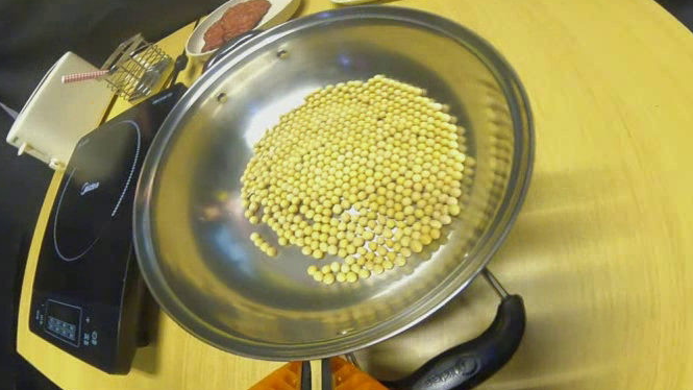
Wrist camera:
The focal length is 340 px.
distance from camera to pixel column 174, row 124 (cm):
23
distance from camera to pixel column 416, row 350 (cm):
18
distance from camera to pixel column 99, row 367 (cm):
20
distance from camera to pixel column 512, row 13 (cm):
29
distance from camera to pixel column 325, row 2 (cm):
42
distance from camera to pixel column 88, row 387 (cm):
24
